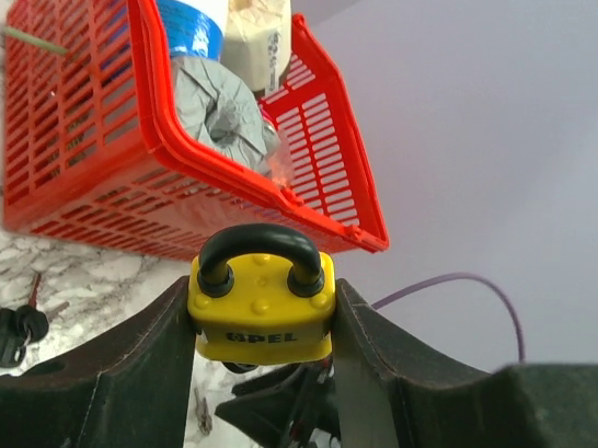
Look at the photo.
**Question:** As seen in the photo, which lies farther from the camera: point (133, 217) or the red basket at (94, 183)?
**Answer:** point (133, 217)

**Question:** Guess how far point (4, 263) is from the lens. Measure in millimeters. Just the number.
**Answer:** 370

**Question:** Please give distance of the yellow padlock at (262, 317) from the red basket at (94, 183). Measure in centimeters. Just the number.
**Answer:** 23.8

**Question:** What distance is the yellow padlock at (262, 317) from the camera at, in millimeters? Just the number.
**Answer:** 118

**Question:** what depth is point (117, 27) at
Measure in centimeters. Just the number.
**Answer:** 30.5

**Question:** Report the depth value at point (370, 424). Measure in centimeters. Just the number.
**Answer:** 7.5

